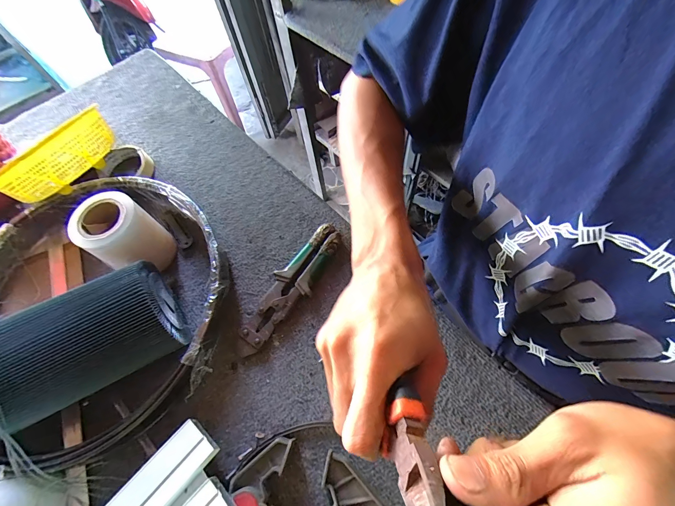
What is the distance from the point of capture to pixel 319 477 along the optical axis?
0.341 meters

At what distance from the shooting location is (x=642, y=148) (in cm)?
15.7

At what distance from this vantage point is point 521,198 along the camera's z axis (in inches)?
9.12

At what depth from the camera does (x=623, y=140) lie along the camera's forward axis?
163 mm

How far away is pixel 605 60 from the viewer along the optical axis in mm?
161

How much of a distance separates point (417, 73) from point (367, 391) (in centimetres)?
26.4

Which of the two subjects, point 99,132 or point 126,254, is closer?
point 126,254

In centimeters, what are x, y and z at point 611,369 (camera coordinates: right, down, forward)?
(21.2, 9.0, 24.3)

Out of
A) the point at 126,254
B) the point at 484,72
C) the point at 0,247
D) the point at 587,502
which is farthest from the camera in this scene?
the point at 0,247

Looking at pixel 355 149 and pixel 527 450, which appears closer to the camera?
pixel 527 450

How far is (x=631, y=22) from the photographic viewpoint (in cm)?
14.9

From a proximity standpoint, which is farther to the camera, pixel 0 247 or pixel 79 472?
pixel 0 247

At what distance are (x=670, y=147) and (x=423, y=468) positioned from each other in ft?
0.616

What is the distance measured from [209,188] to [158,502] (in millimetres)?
419

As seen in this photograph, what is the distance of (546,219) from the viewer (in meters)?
0.218

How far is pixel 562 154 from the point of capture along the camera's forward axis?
0.193m

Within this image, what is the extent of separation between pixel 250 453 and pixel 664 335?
0.379 m

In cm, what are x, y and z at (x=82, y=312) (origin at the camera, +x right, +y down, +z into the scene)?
(-27.7, 6.5, 34.2)

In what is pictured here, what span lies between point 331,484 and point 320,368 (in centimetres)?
11.6

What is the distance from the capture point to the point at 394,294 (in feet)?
0.676

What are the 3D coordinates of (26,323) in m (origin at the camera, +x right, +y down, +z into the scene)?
(-0.327, 0.074, 0.331)

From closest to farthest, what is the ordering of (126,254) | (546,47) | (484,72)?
(546,47), (484,72), (126,254)

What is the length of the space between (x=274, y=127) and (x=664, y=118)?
227.6 centimetres
